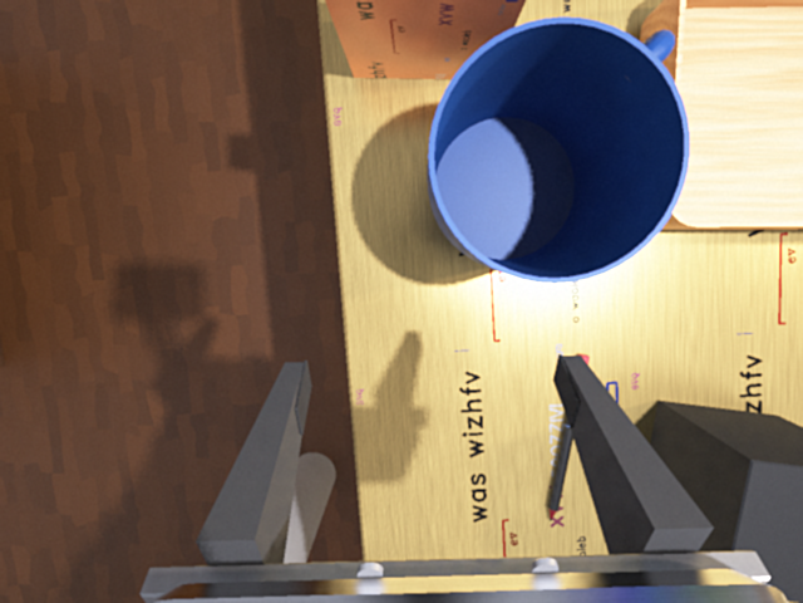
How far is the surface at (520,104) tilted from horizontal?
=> approx. 86 deg
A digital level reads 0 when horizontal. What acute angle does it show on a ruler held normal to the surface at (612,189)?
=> approx. 2 deg
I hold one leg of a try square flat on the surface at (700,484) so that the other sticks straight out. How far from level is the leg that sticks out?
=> approx. 0 deg
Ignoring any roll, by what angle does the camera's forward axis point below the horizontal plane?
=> approx. 83 deg
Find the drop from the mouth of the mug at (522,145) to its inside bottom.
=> approx. 11.2 centimeters
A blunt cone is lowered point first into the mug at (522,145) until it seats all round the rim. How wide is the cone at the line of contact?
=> approx. 9.0 centimeters
